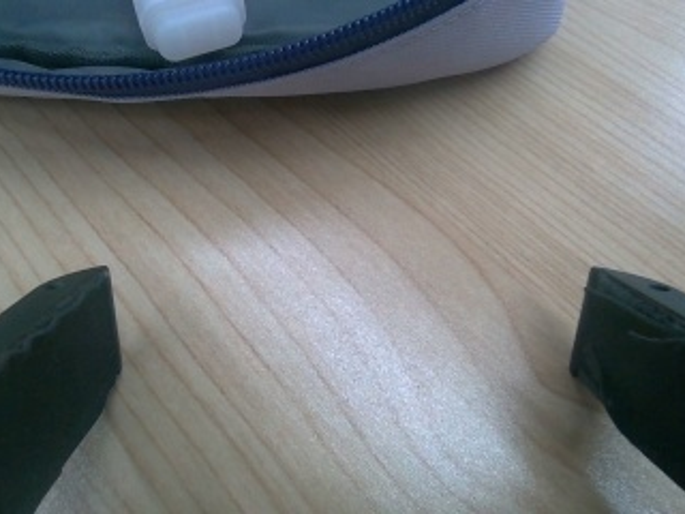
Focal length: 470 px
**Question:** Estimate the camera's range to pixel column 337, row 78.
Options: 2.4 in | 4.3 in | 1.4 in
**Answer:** 4.3 in

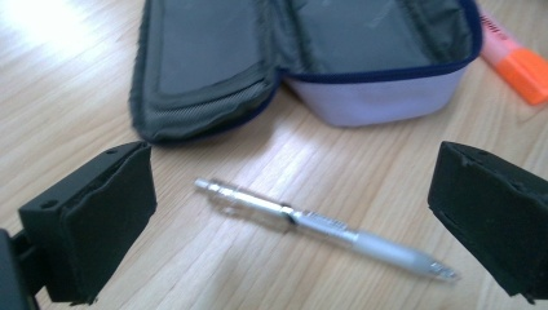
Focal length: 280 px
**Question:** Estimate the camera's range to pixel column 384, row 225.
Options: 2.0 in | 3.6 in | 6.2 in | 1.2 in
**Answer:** 6.2 in

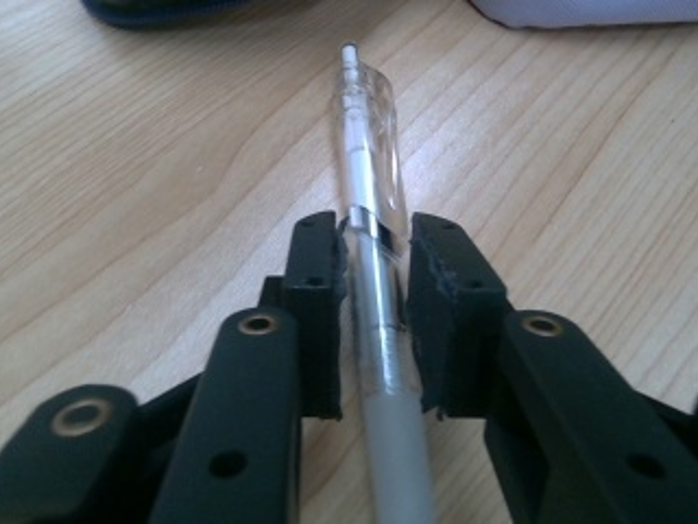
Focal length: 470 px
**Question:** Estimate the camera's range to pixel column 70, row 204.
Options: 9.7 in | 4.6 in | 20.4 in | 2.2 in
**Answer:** 4.6 in

